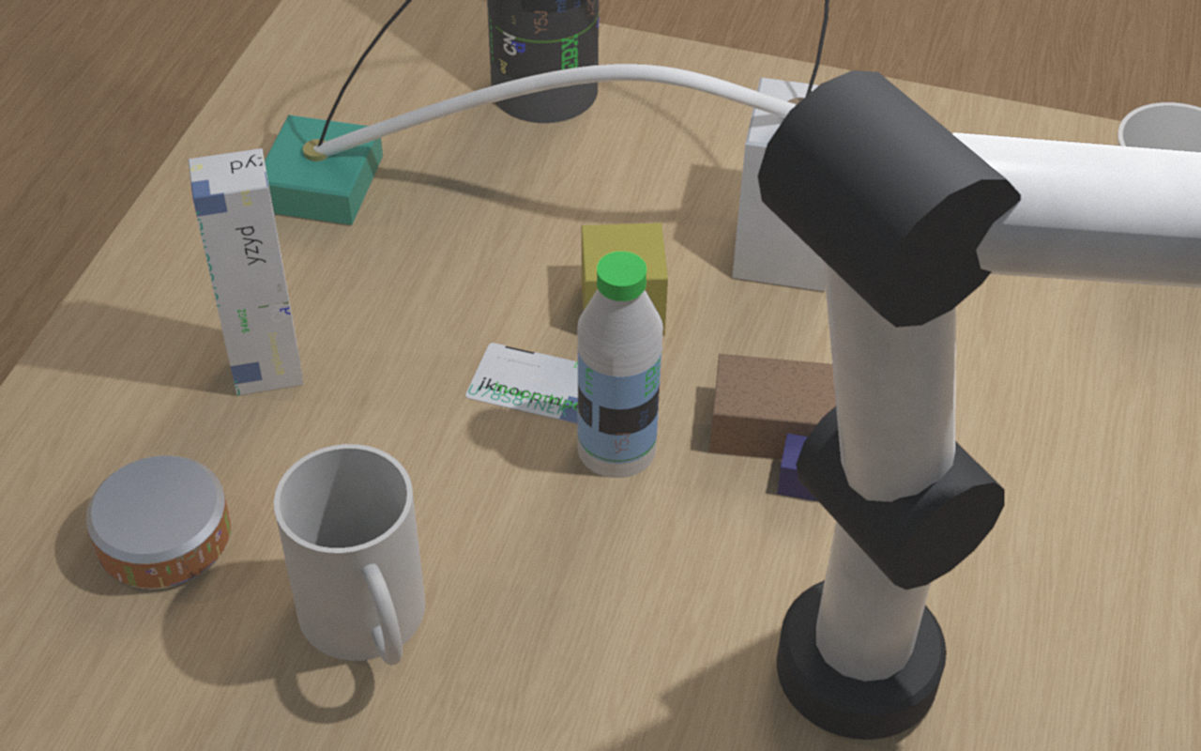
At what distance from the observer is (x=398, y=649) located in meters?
0.95

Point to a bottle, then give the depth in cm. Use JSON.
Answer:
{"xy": [618, 370], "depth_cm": 102.9}

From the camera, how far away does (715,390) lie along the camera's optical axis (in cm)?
110.6

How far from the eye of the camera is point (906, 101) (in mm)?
687

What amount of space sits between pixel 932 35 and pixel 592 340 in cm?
173.3

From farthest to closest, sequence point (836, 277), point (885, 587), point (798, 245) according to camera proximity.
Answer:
point (798, 245), point (885, 587), point (836, 277)

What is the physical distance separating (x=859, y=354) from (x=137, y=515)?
1.662 ft

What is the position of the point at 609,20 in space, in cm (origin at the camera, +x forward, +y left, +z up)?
(261.6, -1.4, 55.4)

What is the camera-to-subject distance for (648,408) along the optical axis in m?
1.07

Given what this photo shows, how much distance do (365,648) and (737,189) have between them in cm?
49.5

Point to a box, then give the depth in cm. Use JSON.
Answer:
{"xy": [246, 269], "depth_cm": 107.0}

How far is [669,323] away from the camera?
3.945ft

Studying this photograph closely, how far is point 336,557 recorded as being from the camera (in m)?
0.93

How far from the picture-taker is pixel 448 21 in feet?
4.73

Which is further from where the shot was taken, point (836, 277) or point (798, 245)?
point (798, 245)

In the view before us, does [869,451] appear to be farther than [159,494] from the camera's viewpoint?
No

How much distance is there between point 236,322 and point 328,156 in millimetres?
218

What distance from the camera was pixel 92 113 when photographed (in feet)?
8.04

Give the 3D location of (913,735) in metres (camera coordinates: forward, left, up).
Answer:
(0.979, -0.183, -0.210)
